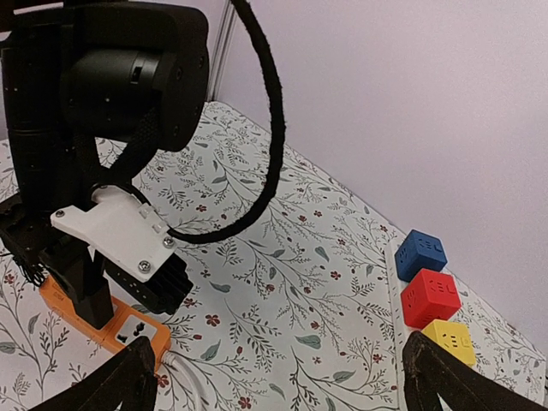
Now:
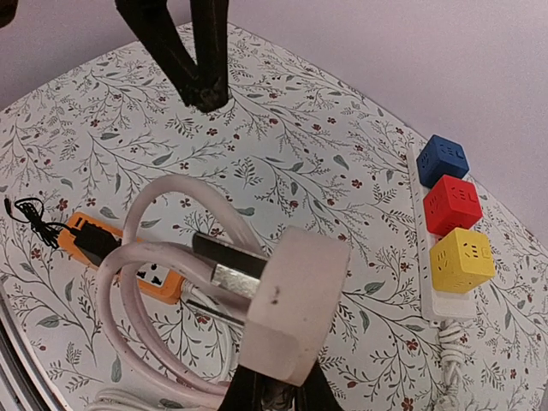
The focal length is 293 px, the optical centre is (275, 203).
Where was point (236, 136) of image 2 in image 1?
[224, 216]
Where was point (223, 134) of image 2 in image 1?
[211, 212]
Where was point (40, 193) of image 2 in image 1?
hidden
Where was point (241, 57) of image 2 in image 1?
[241, 144]
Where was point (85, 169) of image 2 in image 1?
hidden
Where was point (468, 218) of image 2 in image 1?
[447, 310]
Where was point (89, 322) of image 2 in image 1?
[45, 359]
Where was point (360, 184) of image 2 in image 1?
[338, 276]
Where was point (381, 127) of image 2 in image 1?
[366, 223]
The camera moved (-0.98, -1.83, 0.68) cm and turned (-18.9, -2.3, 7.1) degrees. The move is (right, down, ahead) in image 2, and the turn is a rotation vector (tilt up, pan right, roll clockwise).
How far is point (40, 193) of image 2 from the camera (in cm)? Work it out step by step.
Match in image 1: hidden, so can't triangulate
Depth by eye: about 32.7 cm
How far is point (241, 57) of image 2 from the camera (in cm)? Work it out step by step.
Match in image 1: (241, 144)
Lens distortion: too large to triangulate
Depth by eye: about 58.3 cm
